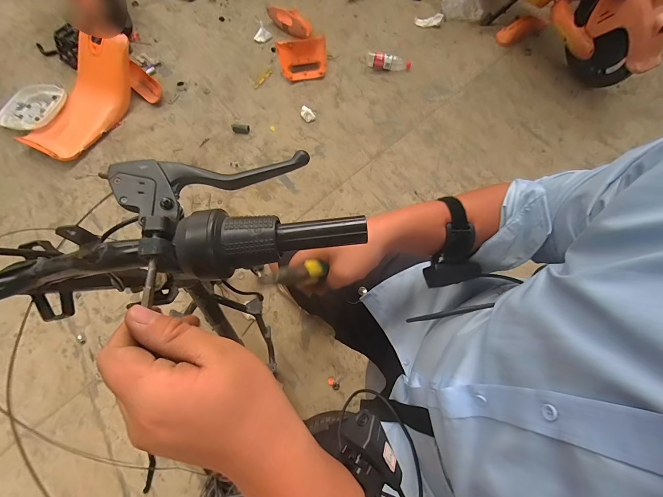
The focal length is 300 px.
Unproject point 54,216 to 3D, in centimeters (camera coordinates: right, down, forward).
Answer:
(-116.1, -13.3, 125.3)

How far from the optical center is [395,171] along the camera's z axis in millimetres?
1281

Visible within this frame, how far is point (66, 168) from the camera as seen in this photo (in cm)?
130.9

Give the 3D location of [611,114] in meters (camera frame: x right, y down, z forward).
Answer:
(1.279, -0.612, 1.369)

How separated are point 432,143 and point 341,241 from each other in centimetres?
127.5

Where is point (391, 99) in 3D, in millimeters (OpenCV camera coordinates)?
(291, -716, 1441)

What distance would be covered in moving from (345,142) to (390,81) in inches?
17.18

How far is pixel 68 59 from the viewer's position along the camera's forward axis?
151.4 cm

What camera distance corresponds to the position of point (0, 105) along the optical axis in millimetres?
1464

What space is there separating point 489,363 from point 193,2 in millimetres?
2315

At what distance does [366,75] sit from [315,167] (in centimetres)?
60.7

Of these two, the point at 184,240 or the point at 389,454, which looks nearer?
the point at 184,240

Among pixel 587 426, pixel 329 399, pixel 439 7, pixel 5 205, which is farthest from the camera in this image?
pixel 439 7

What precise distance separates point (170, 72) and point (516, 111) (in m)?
1.70

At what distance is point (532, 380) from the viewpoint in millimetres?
227

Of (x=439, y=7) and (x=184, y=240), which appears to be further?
(x=439, y=7)

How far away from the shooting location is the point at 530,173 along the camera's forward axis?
130.4cm

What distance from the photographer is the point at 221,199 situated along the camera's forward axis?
1247 mm

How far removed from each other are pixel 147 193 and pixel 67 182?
1474 mm

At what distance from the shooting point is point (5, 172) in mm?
1324

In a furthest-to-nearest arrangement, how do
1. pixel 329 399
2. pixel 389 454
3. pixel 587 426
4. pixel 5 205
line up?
pixel 5 205, pixel 329 399, pixel 389 454, pixel 587 426

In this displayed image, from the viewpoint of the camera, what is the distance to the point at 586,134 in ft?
4.39

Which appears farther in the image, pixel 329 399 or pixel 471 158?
pixel 471 158
